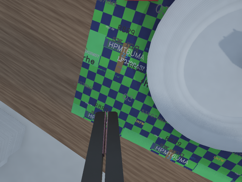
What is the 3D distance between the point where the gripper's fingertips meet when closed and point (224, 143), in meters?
0.229

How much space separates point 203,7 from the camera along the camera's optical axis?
19.7 cm

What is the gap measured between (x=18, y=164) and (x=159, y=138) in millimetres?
2109

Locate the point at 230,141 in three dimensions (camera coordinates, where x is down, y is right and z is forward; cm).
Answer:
(8.1, 17.5, 23.8)

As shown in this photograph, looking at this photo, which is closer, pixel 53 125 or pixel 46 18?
pixel 46 18

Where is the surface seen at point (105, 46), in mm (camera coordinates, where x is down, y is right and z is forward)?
(-79, -27, 261)

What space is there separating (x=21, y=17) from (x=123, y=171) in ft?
1.263

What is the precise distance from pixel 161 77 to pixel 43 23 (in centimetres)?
24.1

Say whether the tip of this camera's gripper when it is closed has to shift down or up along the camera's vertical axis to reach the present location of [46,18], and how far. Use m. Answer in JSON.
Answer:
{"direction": "up", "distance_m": 0.152}

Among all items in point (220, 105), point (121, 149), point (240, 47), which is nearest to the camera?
point (240, 47)

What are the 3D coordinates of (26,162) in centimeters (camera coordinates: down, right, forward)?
(81.7, -108.6, 170.9)

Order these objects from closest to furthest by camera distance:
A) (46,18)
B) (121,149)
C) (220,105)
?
1. (220,105)
2. (46,18)
3. (121,149)

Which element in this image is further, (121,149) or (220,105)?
(121,149)

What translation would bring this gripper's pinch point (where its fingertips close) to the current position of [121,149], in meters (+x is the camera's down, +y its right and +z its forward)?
(0.108, 0.013, 0.208)

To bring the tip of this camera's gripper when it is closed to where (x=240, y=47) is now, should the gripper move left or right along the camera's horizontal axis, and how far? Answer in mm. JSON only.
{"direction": "right", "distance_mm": 175}

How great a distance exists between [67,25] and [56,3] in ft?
0.135

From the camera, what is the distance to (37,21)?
28.5 centimetres

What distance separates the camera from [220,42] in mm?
209

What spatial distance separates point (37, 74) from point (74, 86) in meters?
0.092

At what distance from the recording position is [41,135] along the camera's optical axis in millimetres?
1494

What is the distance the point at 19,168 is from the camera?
1.789 m

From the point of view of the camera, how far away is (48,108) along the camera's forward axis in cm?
34.5

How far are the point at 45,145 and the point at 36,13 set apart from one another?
1.559 m

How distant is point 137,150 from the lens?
0.311 meters

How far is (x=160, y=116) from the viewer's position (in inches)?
10.75

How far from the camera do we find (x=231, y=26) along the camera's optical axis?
0.200 m
